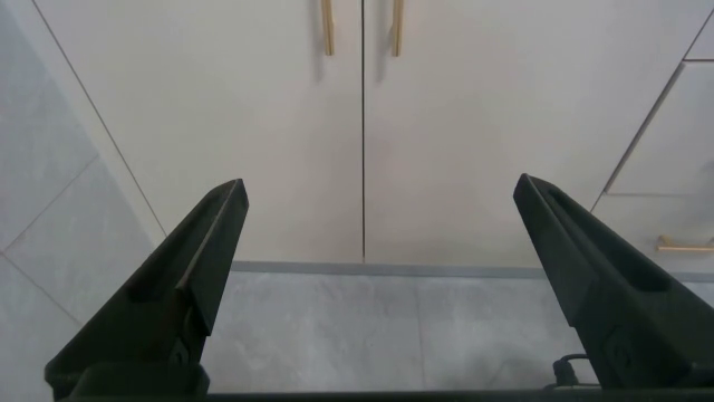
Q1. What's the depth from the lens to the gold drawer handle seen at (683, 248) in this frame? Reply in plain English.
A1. In this image, the depth of the gold drawer handle seen at (683, 248) is roughly 66.0cm.

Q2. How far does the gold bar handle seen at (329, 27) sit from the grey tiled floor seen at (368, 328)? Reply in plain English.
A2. The direct distance between the grey tiled floor seen at (368, 328) and the gold bar handle seen at (329, 27) works out to 58.3cm.

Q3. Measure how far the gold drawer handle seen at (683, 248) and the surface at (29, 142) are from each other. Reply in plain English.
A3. From the gold drawer handle seen at (683, 248) to the surface at (29, 142) it is 107.2cm.

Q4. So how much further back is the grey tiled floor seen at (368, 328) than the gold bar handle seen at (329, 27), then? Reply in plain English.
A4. Along the optical axis, the grey tiled floor seen at (368, 328) is offset behind the gold bar handle seen at (329, 27) by 35.2cm.

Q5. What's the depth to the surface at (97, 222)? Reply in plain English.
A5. Along the camera's viewing axis, the surface at (97, 222) is 58.7cm out.

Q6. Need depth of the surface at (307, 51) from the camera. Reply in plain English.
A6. The surface at (307, 51) has a depth from the camera of 45.6cm.

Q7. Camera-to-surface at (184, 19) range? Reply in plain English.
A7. Seen from the camera, the surface at (184, 19) lies at a depth of 43.5cm.

